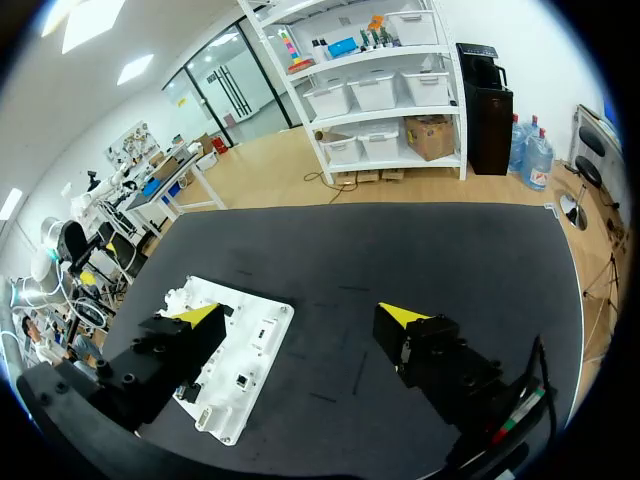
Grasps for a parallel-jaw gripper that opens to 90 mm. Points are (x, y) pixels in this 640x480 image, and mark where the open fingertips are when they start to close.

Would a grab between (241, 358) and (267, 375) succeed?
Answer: No

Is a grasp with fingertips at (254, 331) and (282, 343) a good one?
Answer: Yes

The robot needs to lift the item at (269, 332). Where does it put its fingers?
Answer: [[245, 338], [295, 332]]

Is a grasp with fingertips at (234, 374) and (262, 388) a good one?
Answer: Yes

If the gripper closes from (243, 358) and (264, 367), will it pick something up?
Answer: No

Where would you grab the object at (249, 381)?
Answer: [[235, 376], [261, 387]]

